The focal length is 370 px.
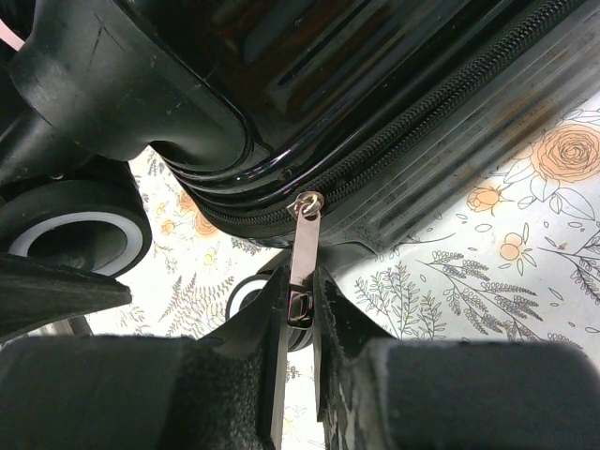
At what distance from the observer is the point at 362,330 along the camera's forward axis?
0.083 metres

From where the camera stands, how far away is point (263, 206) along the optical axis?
150 mm

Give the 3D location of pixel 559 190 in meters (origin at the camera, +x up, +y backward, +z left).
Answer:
(0.023, -0.221, -0.156)

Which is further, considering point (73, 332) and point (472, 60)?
point (73, 332)

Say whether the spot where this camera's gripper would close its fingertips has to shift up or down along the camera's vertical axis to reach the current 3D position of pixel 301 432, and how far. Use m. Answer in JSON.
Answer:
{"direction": "down", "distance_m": 0.123}

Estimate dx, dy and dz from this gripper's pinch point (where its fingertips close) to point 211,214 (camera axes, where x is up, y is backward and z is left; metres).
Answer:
(0.025, -0.016, 0.041)

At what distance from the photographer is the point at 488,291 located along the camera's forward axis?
22.4cm

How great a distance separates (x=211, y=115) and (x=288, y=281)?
0.062 metres

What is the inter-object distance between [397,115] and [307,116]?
36mm

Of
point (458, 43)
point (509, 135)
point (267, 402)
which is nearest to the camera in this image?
point (267, 402)

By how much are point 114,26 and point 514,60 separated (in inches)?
5.47

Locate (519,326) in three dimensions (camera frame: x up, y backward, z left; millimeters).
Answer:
(-57, -211, -126)

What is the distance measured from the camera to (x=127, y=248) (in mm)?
170

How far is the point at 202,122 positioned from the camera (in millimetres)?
113

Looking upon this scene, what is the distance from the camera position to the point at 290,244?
182mm

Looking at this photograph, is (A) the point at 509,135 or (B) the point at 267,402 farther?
(A) the point at 509,135

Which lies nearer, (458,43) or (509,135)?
(458,43)

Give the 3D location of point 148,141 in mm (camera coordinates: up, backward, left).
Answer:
(28, -116, 49)

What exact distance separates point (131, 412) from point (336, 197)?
0.129 m

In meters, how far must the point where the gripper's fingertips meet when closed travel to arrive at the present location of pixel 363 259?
0.123

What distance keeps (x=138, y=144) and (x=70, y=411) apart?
10.1 cm

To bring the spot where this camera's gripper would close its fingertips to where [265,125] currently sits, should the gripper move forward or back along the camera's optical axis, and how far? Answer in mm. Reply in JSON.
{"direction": "back", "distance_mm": 28}

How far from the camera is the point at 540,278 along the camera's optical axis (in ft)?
0.698

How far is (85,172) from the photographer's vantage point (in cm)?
14.0

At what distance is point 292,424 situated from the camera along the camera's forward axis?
258 millimetres

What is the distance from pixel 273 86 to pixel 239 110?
0.013 m

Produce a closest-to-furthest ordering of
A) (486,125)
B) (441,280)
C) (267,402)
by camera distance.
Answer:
(267,402), (486,125), (441,280)
